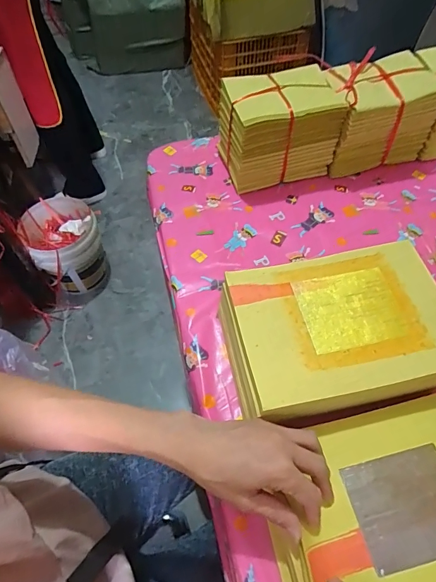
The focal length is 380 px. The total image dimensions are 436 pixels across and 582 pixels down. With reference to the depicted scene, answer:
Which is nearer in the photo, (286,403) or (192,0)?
(286,403)

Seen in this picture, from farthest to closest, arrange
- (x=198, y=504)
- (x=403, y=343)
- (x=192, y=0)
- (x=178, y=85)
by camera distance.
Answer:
(x=178, y=85) > (x=192, y=0) > (x=198, y=504) > (x=403, y=343)

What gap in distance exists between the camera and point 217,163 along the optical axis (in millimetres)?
663

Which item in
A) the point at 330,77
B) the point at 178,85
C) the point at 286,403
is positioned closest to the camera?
the point at 286,403

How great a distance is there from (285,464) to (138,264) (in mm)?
1233

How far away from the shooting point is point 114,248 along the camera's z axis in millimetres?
1513

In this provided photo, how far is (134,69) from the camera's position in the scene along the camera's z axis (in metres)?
2.06

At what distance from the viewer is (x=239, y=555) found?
363mm

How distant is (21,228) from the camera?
3.952 ft

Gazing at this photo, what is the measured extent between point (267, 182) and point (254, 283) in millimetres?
255

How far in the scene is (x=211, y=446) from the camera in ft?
1.06

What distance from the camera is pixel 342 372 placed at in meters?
0.37

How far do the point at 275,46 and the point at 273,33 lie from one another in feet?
0.23

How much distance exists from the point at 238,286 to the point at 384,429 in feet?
0.70

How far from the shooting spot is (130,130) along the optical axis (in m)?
1.85

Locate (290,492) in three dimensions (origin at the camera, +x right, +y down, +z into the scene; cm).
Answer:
(6.0, 16.5, 30.8)

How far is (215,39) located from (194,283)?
4.769 feet

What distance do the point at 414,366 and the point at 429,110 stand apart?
422 mm

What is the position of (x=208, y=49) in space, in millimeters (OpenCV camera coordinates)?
(-42, -1044, 1627)

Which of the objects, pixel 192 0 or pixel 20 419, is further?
pixel 192 0

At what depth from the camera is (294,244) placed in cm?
56.8

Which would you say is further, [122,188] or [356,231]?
[122,188]

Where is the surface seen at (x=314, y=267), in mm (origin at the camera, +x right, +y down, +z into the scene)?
(113, -27, 441)
